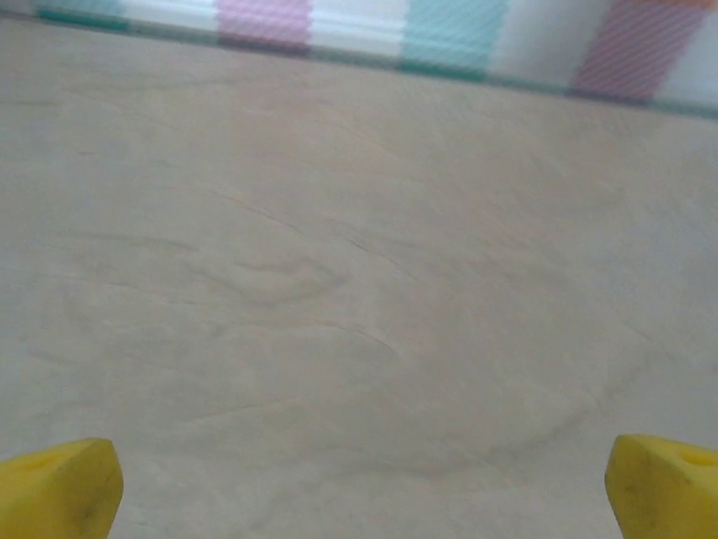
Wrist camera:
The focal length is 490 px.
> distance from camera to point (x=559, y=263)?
329 millimeters.
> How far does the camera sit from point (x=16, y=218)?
299 millimeters.
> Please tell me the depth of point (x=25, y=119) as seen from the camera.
354 millimeters.
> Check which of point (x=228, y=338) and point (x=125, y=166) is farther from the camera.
Point (x=125, y=166).
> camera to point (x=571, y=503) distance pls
234 millimeters.
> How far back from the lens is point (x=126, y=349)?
256 millimeters.
